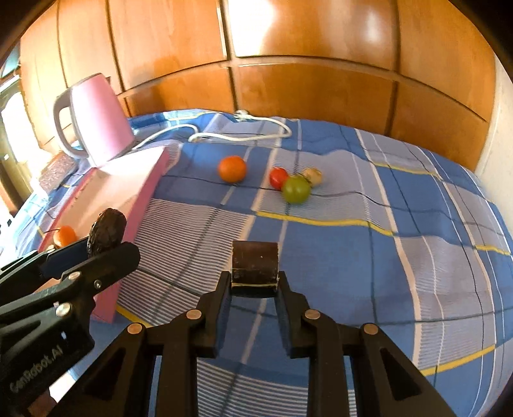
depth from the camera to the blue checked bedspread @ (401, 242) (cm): 16.9
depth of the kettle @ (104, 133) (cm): 32.4
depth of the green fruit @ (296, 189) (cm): 21.0
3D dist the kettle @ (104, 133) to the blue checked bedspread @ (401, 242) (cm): 57.3
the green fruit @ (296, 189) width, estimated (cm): 3.3
